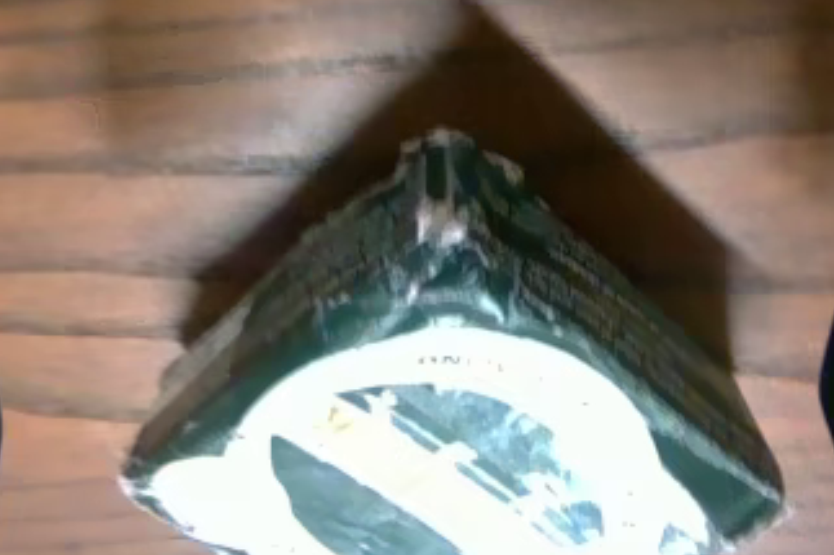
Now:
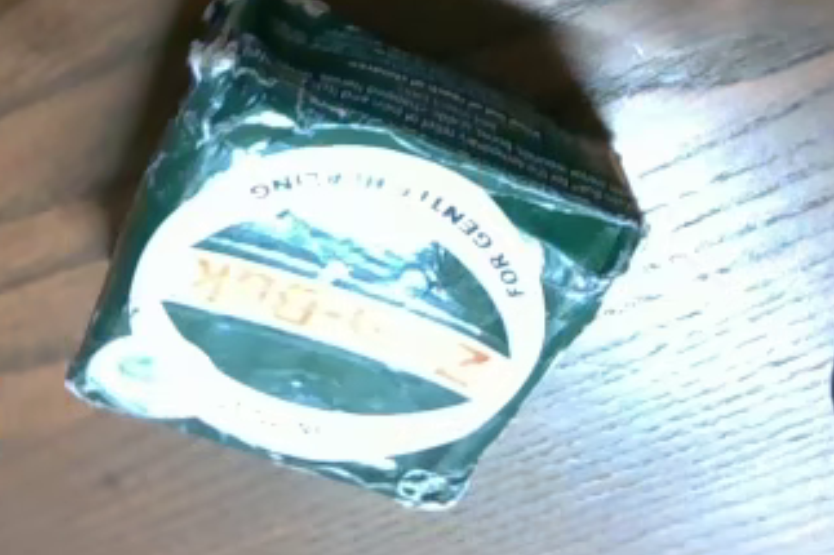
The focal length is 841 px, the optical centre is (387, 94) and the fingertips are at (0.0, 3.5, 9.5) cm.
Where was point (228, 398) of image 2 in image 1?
[286, 541]
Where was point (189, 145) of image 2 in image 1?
[384, 301]
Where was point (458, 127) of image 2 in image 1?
[644, 355]
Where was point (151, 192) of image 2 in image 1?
[316, 329]
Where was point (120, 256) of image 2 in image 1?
[242, 373]
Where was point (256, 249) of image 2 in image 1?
[394, 412]
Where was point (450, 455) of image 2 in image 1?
out of view
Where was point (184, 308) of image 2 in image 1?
[290, 446]
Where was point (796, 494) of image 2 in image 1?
out of view
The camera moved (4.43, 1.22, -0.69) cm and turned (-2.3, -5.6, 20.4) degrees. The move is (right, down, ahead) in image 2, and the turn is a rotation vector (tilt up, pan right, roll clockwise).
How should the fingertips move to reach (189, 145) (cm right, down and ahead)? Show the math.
Match in image 1: (384, 301)
Lens distortion: small
With the camera's turn undone = (384, 301) rotated by (2.3, 5.6, -20.4) degrees = (531, 241)
Shift in x = 531 - 189 = 342 px
Pixels from centre = 531 - 387 = 144 px
Depth = (focal length * move right - pixels from centre * move ahead) / shift = (841 * 4.43 - 144 * (-0.69)) / 342 = (3725.63 - (-99.36)) / 342 = 3824.99 / 342 = 11.2 cm
Right of the camera = (x - centre x) * depth / focal length = (189 - 387) * 11.2 / 841 = -2.6 cm
Down from the camera = (y - centre y) * depth / focal length = (145 - 94) * 11.2 / 841 = 0.7 cm
From the fingertips = (right, down, depth) - fingertips = (-2.6, 0.7, 11.2) - (0.0, 3.5, 9.5) = (-2.6, -2.8, 1.7) cm
Between the fingers? no
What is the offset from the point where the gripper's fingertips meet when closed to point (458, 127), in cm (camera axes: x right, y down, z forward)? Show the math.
Match in image 1: (644, 355)
Lens distortion: small
With the camera's turn undone = (644, 355) rotated by (2.3, 5.6, -20.4) degrees = (805, 205)
Shift in x = 805 - 458 = 347 px
Pixels from centre = 805 - 387 = 418 px
Depth = (focal length * move right - pixels from centre * move ahead) / shift = (841 * 4.43 - 418 * (-0.69)) / 347 = (3725.63 - (-288.42)) / 347 = 4014.05 / 347 = 11.6 cm
Right of the camera = (x - centre x) * depth / focal length = (458 - 387) * 11.6 / 841 = 1.0 cm
Down from the camera = (y - centre y) * depth / focal length = (127 - 94) * 11.6 / 841 = 0.5 cm
From the fingertips = (right, down, depth) - fingertips = (1.0, 0.5, 11.6) - (0.0, 3.5, 9.5) = (1.0, -3.0, 2.1) cm
Between the fingers? no
